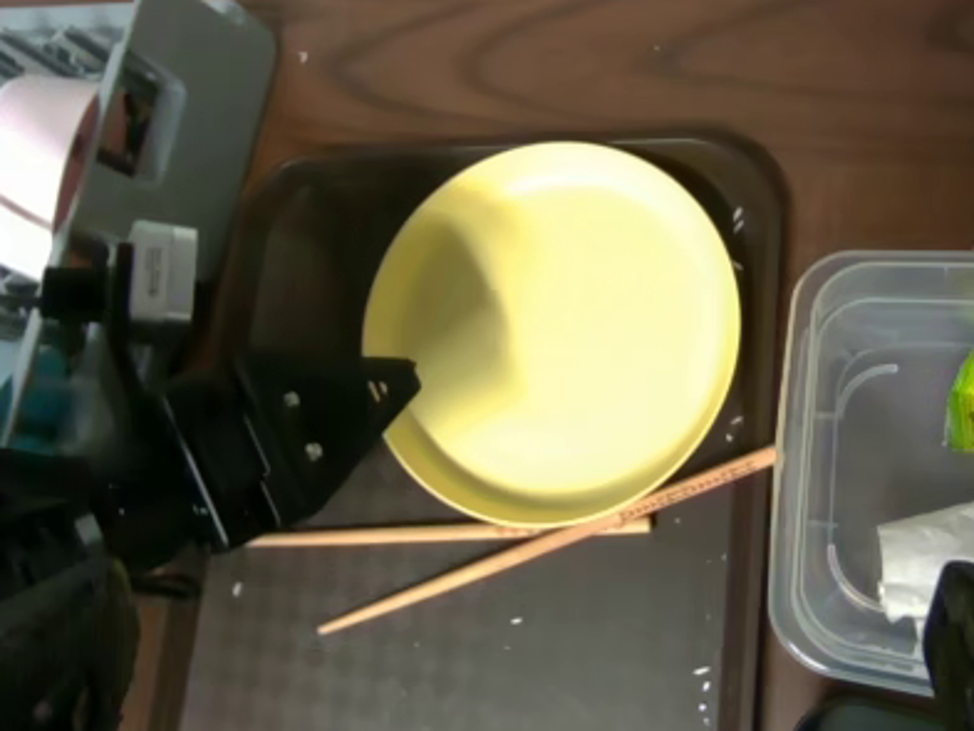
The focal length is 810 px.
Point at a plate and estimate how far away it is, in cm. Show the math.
Pixel: (553, 298)
Endpoints: (507, 151), (600, 514)
Apparent size = √((600 - 507)² + (514 - 151)²) = 375 px
Real size ≈ 18.3 cm
Distance = focal length · real size / apparent size = 810 · 18.3 / 375 = 39.5 cm
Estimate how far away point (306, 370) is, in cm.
30.3
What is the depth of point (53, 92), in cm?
39.7
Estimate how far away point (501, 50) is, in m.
0.443
